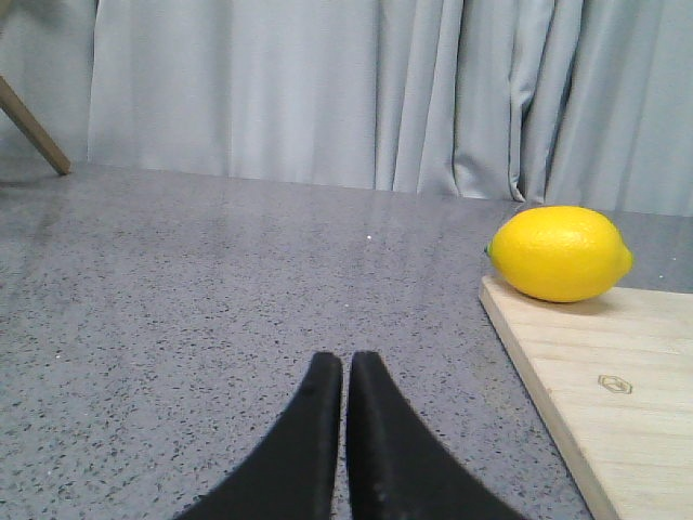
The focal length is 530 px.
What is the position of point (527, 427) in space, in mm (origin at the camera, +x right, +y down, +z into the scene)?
(90, 95, 269)

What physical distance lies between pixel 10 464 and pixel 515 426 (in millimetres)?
226

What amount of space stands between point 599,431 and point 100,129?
64.2 centimetres

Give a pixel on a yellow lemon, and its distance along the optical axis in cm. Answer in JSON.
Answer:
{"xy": [560, 252], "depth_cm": 33.9}

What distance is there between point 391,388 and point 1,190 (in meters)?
0.59

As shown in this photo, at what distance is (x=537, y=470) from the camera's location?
241 millimetres

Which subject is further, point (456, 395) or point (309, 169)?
point (309, 169)

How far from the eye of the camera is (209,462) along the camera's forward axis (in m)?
0.23

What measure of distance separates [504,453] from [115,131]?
60.5cm

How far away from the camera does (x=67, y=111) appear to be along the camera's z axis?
26.10 inches

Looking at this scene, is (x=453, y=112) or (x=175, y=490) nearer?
(x=175, y=490)

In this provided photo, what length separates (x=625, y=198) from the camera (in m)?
0.76

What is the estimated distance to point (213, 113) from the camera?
68.1 cm

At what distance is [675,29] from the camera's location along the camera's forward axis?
695 mm

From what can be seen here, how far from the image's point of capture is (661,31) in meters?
0.69

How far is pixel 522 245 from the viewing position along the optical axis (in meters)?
0.35

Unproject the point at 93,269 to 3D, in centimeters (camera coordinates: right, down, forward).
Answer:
(-18.7, 2.3, 39.6)

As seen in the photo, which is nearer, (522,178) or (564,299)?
(564,299)
